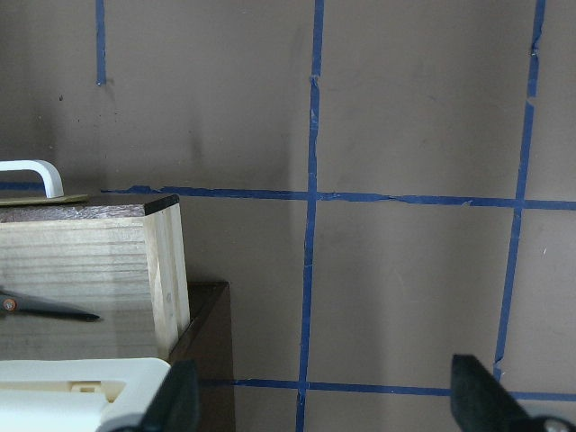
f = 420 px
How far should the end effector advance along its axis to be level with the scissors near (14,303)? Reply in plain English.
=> The approach-axis offset between the TCP and the scissors near (14,303) is 21.8 centimetres.
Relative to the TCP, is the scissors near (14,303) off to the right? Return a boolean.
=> False
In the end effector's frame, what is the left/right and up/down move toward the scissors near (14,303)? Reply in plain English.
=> The alignment correction needed for the scissors near (14,303) in the gripper's frame is 26.5 centimetres left and 4.7 centimetres down.
